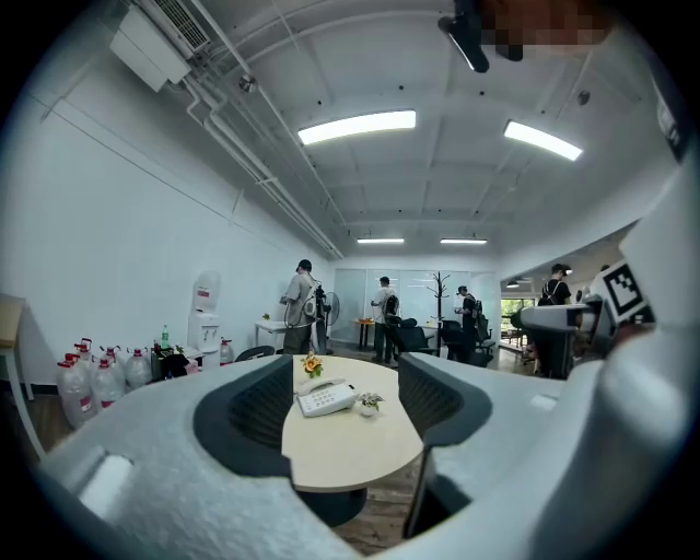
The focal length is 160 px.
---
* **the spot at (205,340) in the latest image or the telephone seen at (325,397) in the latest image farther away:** The spot at (205,340) in the latest image.
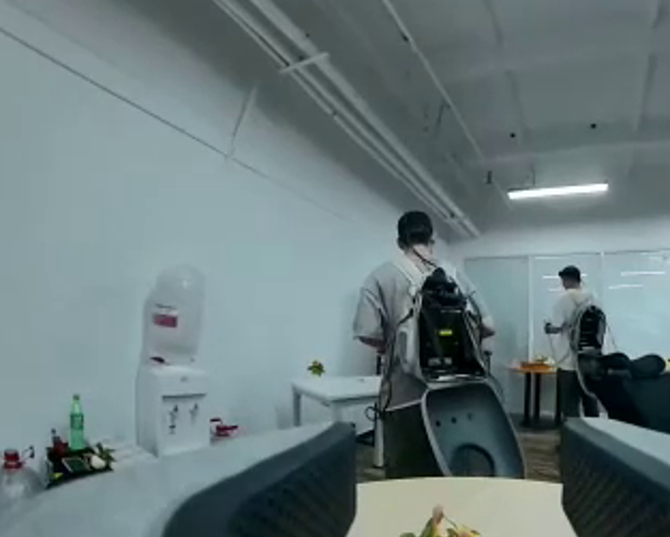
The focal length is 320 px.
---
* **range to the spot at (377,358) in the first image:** 11 ft.
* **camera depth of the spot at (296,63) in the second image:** 7 ft.
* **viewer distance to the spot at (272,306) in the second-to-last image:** 10 ft.
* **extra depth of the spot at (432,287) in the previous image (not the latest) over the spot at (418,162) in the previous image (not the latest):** 7 ft.
